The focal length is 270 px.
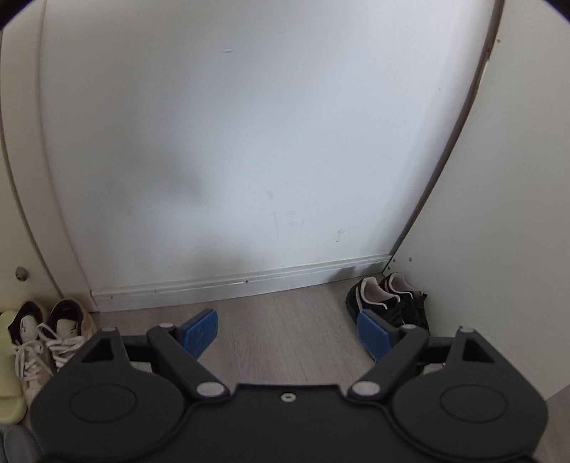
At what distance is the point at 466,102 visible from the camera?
0.39 m

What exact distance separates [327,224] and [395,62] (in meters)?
0.33

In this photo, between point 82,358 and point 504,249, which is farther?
point 504,249

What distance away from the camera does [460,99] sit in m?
0.38

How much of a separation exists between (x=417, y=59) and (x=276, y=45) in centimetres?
24.0

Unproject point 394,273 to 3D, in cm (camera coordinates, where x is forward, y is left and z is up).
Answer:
(59.6, -25.0, -6.4)

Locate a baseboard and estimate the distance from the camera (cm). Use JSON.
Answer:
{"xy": [231, 282], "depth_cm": 51.3}

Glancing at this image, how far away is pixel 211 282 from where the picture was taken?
1.618 ft

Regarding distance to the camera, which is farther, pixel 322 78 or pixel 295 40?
pixel 322 78

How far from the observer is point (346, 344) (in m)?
0.51

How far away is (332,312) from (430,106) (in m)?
0.47

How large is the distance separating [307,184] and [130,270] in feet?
1.12

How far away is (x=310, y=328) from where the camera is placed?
52.5 centimetres

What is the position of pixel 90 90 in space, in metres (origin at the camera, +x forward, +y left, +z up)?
(0.198, 0.230, 0.180)

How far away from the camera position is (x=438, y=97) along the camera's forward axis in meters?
0.38

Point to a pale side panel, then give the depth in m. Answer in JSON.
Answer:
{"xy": [499, 213], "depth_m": 0.342}

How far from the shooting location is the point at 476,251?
0.39 meters

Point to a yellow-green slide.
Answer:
(9,374)

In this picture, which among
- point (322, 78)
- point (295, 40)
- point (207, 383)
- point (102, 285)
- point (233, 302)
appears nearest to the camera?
point (207, 383)

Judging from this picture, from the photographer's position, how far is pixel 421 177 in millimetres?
507
